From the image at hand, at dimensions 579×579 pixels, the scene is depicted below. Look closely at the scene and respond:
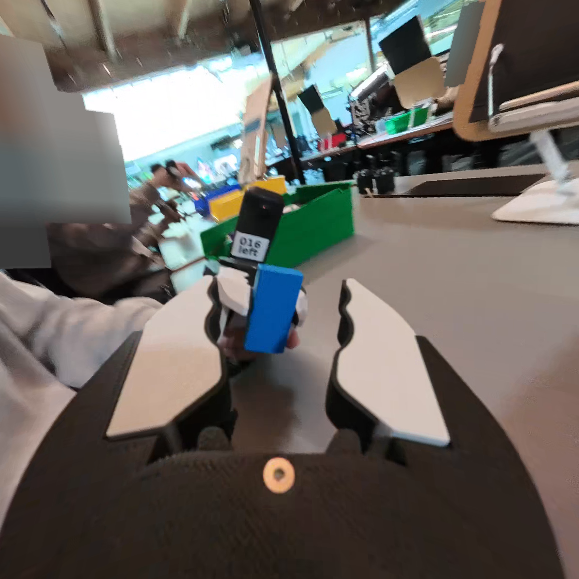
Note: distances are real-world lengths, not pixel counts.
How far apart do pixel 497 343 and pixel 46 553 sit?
0.960 ft

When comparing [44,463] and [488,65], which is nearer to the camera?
[44,463]

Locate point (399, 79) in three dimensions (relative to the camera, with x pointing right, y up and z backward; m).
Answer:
(0.732, 1.415, -1.831)

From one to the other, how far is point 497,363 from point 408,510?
0.23 m

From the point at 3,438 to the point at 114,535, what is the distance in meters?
0.28

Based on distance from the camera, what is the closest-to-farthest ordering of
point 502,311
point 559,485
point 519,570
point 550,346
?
1. point 519,570
2. point 559,485
3. point 550,346
4. point 502,311

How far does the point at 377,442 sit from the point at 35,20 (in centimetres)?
612.7

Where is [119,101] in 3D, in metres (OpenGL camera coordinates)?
(-3.221, 3.539, -4.898)

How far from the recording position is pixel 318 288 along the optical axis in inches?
16.33

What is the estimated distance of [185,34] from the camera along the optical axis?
4.82m

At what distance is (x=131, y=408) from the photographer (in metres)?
0.06

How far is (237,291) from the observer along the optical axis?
18.4 centimetres

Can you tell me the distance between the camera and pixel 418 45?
5.244 feet

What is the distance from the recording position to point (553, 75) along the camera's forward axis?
0.31 meters

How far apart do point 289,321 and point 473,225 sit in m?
0.40

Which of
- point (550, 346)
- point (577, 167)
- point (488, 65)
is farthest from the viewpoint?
point (577, 167)

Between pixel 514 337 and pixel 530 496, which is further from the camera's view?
pixel 514 337

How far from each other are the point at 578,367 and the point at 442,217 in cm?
35.6

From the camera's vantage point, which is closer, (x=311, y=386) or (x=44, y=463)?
(x=44, y=463)

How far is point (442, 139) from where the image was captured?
1775mm

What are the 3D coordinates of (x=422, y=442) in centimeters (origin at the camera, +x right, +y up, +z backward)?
(3.0, -3.5, -6.1)

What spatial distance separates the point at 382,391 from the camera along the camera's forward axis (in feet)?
0.24

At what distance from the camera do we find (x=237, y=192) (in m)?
1.14
